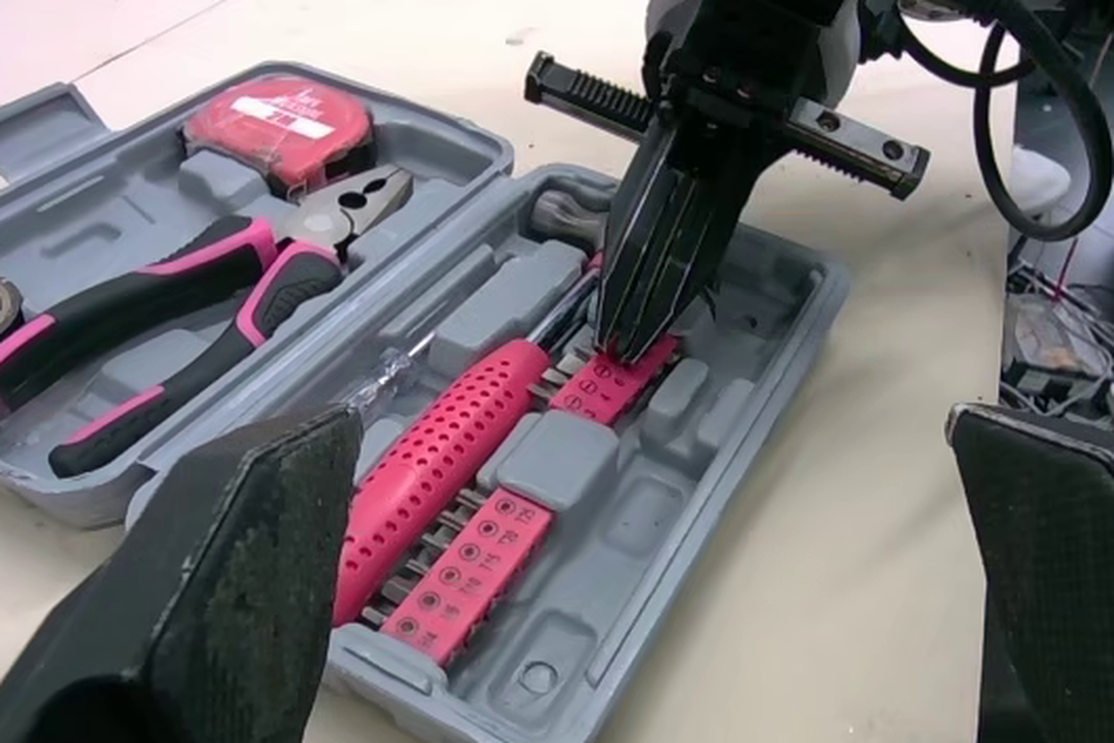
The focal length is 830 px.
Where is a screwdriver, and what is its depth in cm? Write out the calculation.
Position in the image: (477, 412)
Opposite edges: (428, 408), (488, 457)
Size in the image = √((488 - 428)² + (457 - 408)²) = 77 px
Actual size ≈ 2.1 cm
Depth = focal length · actual size / size in the image = 830 · 2.1 / 77 = 22.6 cm
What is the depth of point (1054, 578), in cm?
7.7
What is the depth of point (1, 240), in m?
0.259
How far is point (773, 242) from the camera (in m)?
0.275
